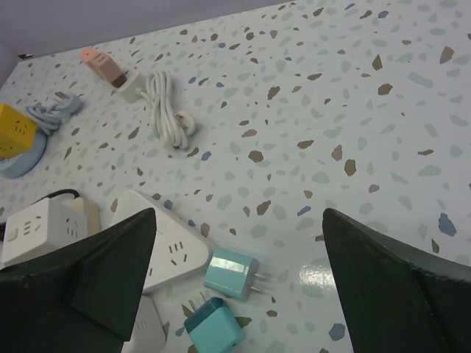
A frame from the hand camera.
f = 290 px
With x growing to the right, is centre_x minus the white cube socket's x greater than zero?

Yes.

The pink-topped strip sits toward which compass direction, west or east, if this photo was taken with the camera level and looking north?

West.

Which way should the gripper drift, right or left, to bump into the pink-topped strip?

Left.

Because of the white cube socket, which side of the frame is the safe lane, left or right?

Right.

